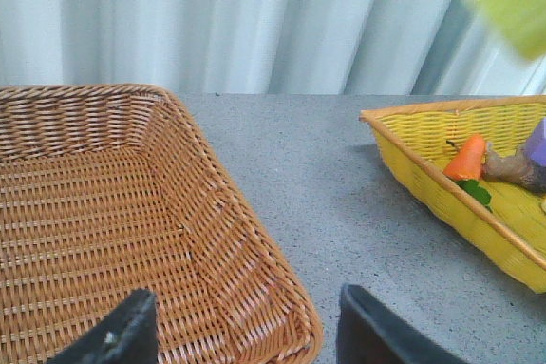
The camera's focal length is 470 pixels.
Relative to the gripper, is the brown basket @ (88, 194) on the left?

yep

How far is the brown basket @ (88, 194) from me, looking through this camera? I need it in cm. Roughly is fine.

40

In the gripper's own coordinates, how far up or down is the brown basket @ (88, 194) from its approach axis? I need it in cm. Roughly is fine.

6 down

